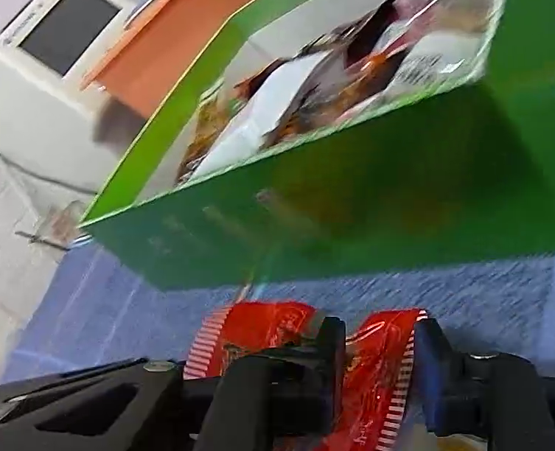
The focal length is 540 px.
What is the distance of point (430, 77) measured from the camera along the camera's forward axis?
0.514 feet

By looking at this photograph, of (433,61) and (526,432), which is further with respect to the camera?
(433,61)

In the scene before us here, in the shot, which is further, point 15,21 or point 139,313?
point 15,21

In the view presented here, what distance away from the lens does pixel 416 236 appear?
0.17 metres

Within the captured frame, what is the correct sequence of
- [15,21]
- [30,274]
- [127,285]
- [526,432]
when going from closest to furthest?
[526,432], [127,285], [15,21], [30,274]

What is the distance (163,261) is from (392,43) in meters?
0.17

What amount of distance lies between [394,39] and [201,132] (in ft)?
0.60

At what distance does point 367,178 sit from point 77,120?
0.73 m

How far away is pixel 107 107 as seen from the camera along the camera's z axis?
2.589 feet

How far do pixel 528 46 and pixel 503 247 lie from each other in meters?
0.06

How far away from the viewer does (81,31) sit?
2.613ft

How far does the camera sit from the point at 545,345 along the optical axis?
0.14m

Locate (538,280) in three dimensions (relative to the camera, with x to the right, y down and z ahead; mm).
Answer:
(77, 17, 150)

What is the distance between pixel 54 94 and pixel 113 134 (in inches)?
4.71

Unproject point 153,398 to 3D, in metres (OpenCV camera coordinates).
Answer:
(-0.021, 0.028, 0.087)

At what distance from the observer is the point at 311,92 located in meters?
0.22

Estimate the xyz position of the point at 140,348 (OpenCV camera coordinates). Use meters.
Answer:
(-0.087, 0.077, 0.332)

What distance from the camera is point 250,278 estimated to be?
270mm

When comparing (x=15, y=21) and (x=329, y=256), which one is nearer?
(x=329, y=256)

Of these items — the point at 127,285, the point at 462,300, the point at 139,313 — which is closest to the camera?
the point at 462,300

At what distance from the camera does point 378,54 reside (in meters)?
0.22

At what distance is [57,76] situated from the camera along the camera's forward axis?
0.76m

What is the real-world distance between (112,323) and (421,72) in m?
0.31
